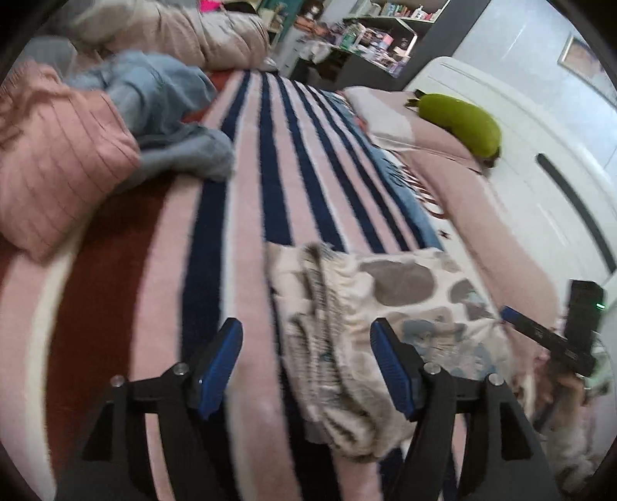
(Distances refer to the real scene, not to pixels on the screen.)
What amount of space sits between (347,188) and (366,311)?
0.249 metres

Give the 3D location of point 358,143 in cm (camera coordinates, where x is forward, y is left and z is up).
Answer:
(57.1, -14.0, 31.1)

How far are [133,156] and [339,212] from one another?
0.263m

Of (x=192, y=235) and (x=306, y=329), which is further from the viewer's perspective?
(x=192, y=235)

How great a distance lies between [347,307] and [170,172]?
0.240 meters

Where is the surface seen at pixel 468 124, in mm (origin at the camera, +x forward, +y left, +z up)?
(594, -580, 484)

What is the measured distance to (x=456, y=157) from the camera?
64.4 centimetres

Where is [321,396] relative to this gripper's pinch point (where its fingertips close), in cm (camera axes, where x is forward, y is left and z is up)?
(1.5, -1.0, -6.1)

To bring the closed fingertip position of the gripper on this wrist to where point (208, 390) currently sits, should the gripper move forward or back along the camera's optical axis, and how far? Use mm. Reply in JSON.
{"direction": "back", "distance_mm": 62}

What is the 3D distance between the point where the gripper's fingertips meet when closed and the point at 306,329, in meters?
0.044

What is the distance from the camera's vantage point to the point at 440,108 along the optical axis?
25.16 inches

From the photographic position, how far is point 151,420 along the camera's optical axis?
0.095 meters

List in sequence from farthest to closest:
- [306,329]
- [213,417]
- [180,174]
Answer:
1. [180,174]
2. [306,329]
3. [213,417]

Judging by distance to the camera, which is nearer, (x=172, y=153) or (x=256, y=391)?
(x=256, y=391)

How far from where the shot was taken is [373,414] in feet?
0.431

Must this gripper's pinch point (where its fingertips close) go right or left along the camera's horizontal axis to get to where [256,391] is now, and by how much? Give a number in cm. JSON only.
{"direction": "left", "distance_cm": 3.4}

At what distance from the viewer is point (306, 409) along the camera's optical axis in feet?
0.477

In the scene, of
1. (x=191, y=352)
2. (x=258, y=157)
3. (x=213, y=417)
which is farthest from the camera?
(x=258, y=157)

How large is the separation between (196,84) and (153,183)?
121 mm

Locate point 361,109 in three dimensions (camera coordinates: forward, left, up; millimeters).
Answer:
(750, -211, 570)

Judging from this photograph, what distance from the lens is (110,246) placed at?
0.483 feet

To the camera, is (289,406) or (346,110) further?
(346,110)

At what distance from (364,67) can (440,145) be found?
2.519ft

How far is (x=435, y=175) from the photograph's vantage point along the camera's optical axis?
1.842ft

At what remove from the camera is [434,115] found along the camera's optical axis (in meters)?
0.672

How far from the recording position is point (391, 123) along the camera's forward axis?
2.112 ft

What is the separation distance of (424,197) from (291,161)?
36.8 cm
